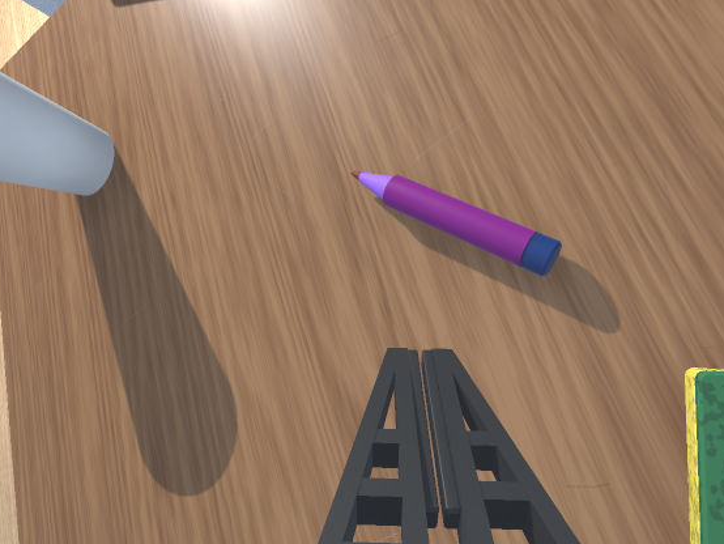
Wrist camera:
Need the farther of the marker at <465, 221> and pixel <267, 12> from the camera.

pixel <267, 12>

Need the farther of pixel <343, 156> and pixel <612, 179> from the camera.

pixel <343, 156>

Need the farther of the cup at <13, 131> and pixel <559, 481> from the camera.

the cup at <13, 131>

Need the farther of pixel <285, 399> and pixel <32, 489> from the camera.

pixel <32, 489>

